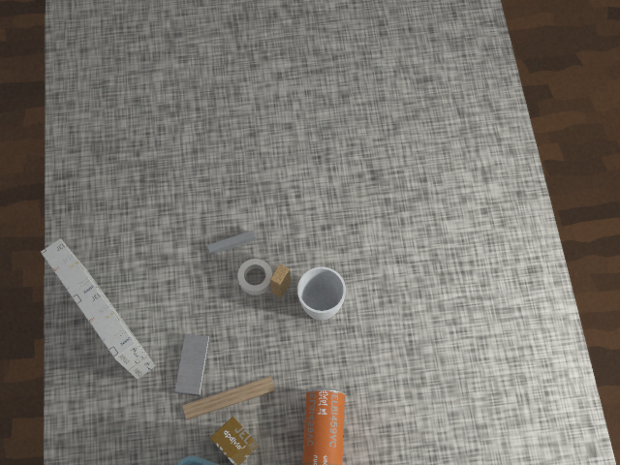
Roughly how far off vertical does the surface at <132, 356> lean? 0 degrees.
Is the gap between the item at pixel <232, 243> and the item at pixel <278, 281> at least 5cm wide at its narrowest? Yes.
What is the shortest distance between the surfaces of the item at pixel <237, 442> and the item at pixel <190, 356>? 7cm.
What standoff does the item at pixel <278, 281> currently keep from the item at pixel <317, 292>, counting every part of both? 2cm.
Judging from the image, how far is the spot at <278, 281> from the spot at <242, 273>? 8cm.
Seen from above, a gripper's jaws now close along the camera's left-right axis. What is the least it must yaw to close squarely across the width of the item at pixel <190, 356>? 7 degrees.
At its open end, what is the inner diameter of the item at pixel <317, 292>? 6cm.
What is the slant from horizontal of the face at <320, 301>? 0 degrees.
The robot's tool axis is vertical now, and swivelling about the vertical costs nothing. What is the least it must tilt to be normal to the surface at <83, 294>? 0 degrees.
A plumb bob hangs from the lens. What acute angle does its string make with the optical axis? 21 degrees.
